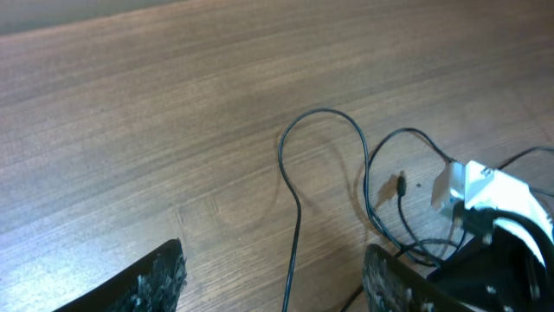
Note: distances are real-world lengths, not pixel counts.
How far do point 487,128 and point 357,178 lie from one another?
0.677 ft

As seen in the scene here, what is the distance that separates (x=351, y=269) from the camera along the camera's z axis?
0.927 feet

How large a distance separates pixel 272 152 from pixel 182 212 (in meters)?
0.115

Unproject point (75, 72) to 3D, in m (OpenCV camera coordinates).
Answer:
(-0.241, -0.101, 0.332)

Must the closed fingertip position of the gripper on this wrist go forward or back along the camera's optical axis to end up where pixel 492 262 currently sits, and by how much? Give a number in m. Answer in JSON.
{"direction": "forward", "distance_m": 0.106}

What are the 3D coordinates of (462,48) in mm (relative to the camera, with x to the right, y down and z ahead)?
(283, -166, 424)

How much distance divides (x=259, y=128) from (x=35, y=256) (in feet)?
0.814

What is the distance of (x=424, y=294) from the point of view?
0.202 feet

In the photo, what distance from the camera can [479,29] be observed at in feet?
1.460

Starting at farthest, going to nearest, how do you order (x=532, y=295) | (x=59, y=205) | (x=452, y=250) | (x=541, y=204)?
(x=541, y=204), (x=452, y=250), (x=59, y=205), (x=532, y=295)

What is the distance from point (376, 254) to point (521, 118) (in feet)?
1.432

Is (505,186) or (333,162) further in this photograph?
(333,162)

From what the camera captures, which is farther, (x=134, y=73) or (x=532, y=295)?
(x=134, y=73)

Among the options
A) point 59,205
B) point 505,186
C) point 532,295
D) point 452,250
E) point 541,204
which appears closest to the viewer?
point 532,295

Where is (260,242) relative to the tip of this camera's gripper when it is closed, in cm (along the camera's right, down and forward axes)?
(-1.6, 5.2, 18.7)

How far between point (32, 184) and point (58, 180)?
24mm

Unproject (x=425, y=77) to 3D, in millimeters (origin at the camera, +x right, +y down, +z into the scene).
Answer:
(208, -111, 392)

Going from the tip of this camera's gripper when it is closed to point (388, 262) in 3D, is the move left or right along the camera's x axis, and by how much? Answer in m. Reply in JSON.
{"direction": "right", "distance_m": 0.032}

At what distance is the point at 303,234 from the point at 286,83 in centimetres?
18.8

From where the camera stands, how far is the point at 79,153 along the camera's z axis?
295mm

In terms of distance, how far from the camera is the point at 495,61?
42.2 cm

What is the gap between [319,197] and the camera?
12.11 inches

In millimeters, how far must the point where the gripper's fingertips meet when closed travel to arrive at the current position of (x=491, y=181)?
185

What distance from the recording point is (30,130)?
29.9 cm

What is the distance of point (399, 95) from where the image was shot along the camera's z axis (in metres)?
0.375

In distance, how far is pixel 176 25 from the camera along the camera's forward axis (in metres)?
0.376

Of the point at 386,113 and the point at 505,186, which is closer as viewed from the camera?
the point at 505,186
